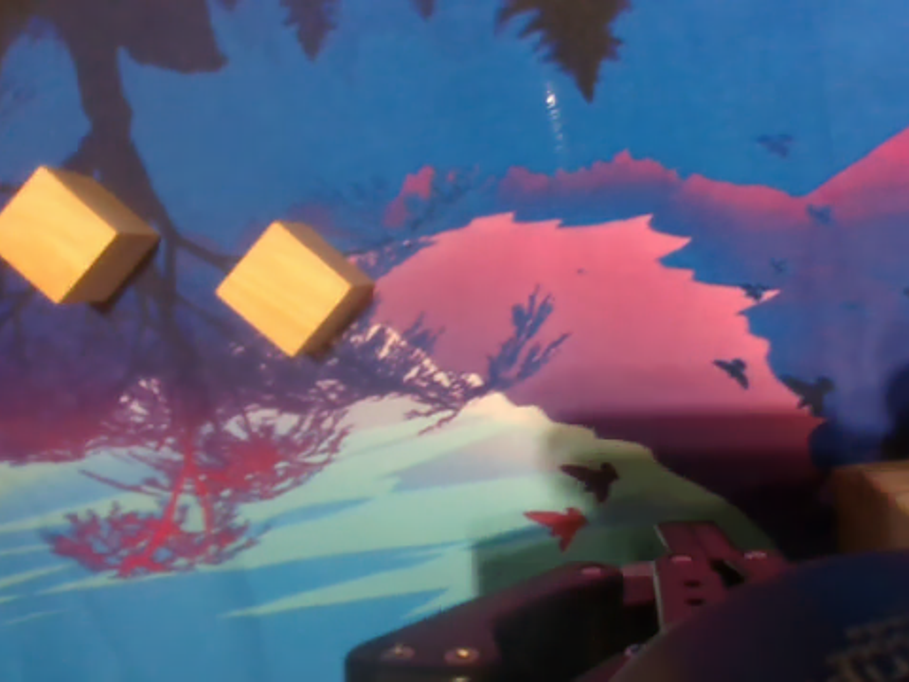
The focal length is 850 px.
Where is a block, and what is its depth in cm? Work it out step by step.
Location: (67, 235)
Edge pixels: (32, 282), (107, 192)
Size in pixels = sqrt((107 - 32)**2 + (282 - 192)**2) = 117 px
Real size ~ 3.7 cm
Depth = focal length * real size / size in pixels = 850 * 3.7 / 117 = 26.9 cm
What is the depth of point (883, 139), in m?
0.278
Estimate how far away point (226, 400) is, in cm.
29.2
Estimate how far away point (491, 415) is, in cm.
29.0
